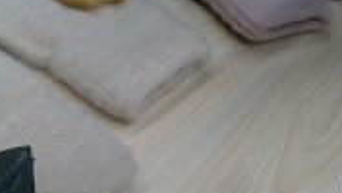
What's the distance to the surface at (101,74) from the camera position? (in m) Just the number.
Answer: 0.20
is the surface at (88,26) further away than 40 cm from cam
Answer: Nope.
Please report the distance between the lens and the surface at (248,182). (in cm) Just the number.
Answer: 19
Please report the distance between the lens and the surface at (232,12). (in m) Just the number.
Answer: 0.26
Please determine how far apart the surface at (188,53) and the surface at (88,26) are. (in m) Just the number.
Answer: 0.05
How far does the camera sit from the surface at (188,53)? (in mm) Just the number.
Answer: 221
